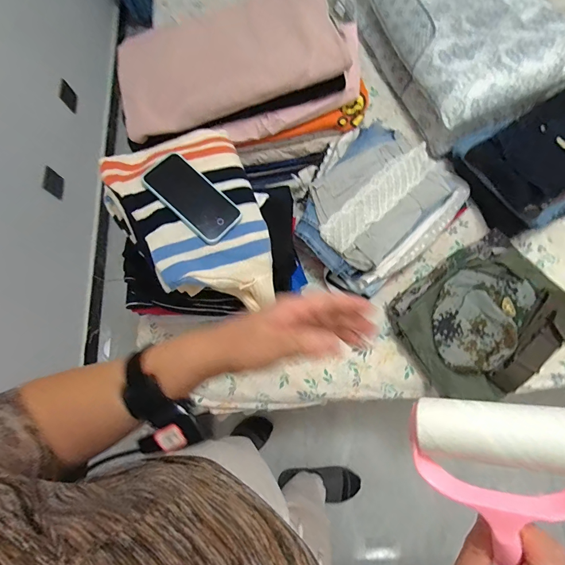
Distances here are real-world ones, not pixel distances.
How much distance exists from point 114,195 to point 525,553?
2.135 ft

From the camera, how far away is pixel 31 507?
0.21 m

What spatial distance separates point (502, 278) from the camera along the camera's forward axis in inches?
31.41

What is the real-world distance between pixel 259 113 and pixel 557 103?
2.155 ft

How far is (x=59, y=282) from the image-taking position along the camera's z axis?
1246 mm

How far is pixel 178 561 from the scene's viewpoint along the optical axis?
0.679 ft

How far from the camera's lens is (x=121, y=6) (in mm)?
1735

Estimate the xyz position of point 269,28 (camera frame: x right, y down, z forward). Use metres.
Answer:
(-0.027, -0.526, 0.742)

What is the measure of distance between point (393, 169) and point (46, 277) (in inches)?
44.85

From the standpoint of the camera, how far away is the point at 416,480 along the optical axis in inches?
45.59

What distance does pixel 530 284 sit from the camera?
80.0cm

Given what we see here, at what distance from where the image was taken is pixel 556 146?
797 mm

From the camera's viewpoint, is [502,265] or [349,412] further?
[349,412]

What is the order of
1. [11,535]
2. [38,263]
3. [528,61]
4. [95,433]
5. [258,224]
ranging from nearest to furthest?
1. [11,535]
2. [95,433]
3. [258,224]
4. [528,61]
5. [38,263]

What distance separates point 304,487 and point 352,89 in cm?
102.8

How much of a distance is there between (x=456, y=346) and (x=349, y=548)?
839mm

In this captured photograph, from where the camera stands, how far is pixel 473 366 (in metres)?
0.76

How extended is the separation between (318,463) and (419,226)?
0.89m

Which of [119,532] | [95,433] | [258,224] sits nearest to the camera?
[119,532]

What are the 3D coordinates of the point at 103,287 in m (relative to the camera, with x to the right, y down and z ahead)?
(-0.776, 0.024, 1.555)

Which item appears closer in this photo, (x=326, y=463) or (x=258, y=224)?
(x=258, y=224)

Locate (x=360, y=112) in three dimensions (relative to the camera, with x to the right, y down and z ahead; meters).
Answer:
(0.183, -0.400, 0.842)

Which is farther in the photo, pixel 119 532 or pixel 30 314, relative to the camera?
pixel 30 314
